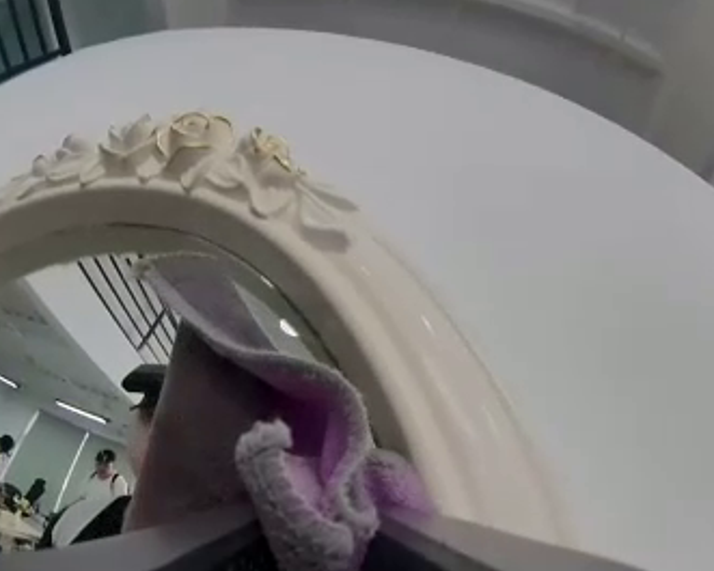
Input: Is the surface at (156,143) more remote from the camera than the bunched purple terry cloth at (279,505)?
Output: yes
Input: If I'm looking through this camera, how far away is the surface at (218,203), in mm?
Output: 175mm
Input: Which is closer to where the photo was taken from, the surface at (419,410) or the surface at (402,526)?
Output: the surface at (402,526)
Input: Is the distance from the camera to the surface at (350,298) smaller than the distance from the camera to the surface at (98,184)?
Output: yes
